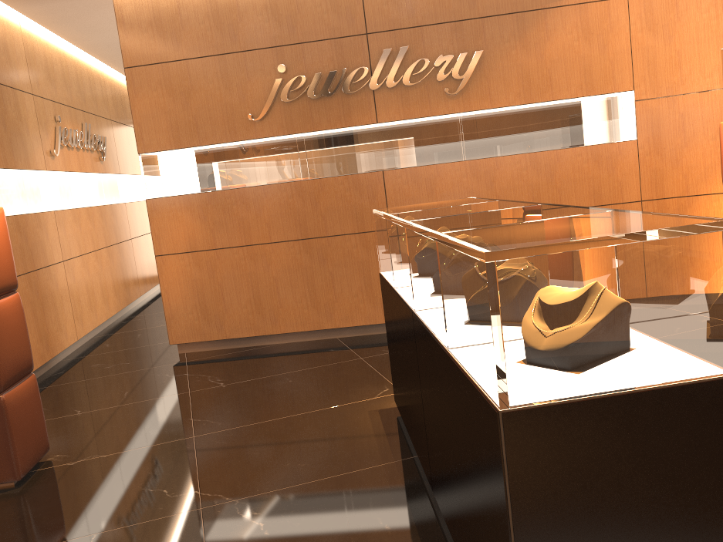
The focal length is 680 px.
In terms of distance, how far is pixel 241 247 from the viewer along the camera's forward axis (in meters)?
6.13

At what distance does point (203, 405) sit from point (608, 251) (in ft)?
12.2

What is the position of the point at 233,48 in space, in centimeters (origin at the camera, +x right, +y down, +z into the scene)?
(-110, -191, 588)

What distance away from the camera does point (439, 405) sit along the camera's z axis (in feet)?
7.99

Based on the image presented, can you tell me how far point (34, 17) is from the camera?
6.66 metres

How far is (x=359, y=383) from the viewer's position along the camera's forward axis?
478 centimetres

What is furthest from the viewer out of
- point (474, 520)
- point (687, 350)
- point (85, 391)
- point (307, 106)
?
point (307, 106)

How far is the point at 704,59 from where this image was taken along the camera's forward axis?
17.8 ft

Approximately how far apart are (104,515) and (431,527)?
1.57m

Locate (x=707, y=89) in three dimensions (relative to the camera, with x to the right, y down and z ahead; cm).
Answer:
(278, -147, 545)

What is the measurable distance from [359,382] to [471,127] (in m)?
2.42

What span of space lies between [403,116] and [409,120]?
0.20 ft

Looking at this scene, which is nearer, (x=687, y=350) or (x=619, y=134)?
(x=687, y=350)

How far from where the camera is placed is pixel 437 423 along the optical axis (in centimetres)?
253

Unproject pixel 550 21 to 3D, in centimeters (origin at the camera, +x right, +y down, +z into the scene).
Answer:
(156, -205, 559)

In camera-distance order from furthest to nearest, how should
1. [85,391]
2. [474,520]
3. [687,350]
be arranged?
[85,391] > [474,520] > [687,350]

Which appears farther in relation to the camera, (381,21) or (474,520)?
(381,21)

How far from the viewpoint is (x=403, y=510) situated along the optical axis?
293 centimetres

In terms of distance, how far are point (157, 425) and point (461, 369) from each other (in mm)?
3039

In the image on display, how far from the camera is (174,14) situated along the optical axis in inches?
232

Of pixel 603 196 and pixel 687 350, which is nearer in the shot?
pixel 687 350

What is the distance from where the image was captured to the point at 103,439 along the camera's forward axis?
14.1 feet

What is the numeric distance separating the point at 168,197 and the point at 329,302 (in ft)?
5.63
